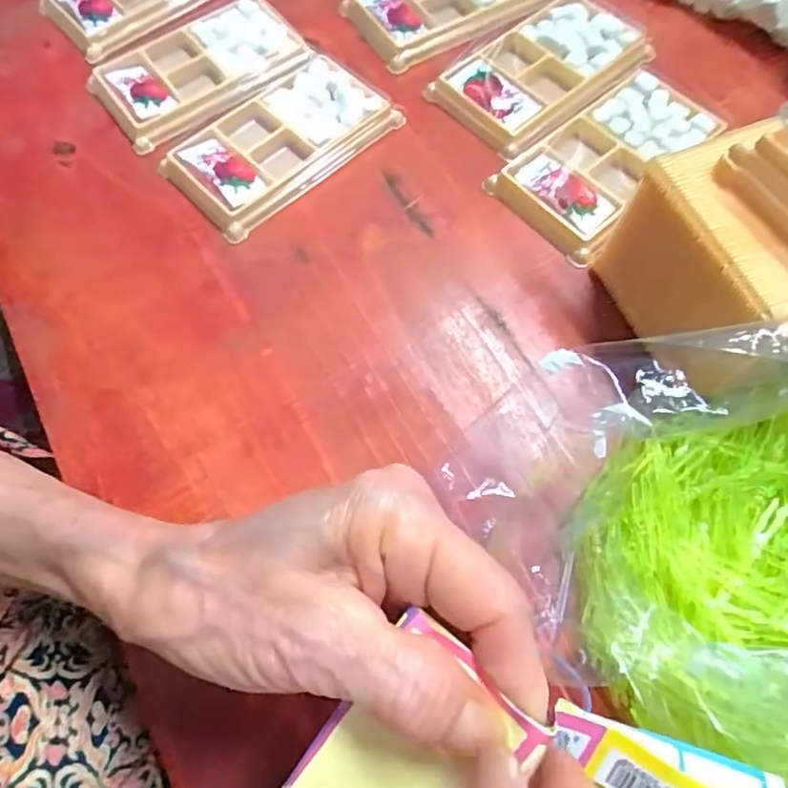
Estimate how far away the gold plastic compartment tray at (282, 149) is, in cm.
35.6
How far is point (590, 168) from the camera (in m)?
0.336
